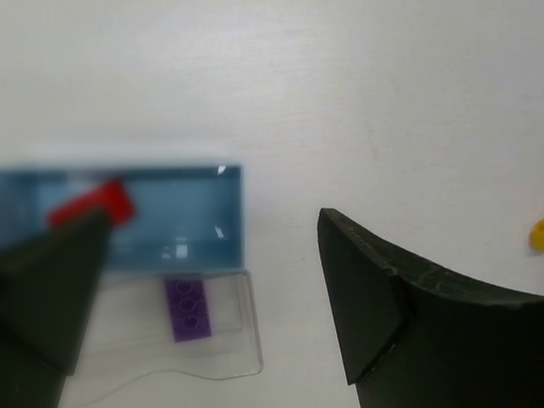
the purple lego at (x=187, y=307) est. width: 3 centimeters
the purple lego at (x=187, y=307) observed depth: 31 centimeters
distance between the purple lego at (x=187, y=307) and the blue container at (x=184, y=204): 8 centimeters
